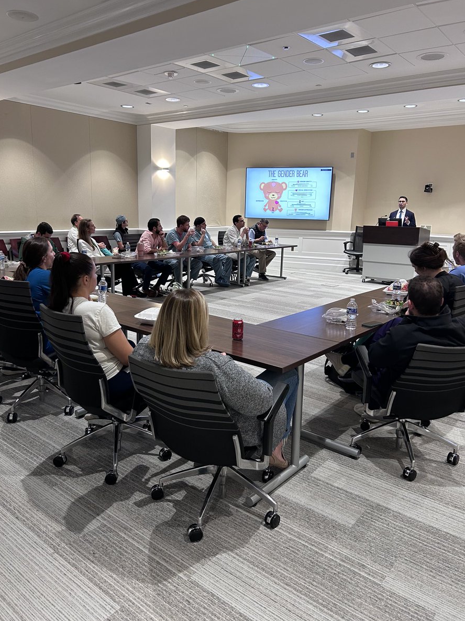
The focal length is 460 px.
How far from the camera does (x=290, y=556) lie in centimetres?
205

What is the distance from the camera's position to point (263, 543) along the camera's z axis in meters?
2.12

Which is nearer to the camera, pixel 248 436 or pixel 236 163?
pixel 248 436

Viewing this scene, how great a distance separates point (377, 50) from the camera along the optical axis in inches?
223

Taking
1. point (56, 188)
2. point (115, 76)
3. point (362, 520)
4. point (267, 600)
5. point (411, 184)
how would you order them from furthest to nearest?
point (411, 184) → point (56, 188) → point (115, 76) → point (362, 520) → point (267, 600)

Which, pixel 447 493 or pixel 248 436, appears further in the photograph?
pixel 447 493

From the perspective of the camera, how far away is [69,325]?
2.32m

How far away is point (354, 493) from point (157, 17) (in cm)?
438

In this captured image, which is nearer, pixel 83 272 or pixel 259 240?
pixel 83 272

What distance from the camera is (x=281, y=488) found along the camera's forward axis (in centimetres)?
254

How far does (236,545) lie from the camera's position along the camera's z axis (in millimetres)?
2095

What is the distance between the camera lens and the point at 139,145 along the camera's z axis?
10.5m

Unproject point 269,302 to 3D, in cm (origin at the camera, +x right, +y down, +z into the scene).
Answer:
(58, -13, 729)

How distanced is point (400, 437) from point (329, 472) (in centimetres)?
64

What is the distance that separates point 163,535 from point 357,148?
35.4 feet

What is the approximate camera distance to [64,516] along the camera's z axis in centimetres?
226

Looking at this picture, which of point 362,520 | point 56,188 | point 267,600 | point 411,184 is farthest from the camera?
point 411,184

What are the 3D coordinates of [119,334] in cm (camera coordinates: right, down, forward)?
(-62, 13, 250)

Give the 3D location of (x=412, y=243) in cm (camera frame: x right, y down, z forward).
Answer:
(348, -128, 887)

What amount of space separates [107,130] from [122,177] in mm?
1023

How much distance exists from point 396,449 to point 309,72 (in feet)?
18.8

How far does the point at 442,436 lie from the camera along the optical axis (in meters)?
3.07

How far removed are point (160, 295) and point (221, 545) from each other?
5.86 m
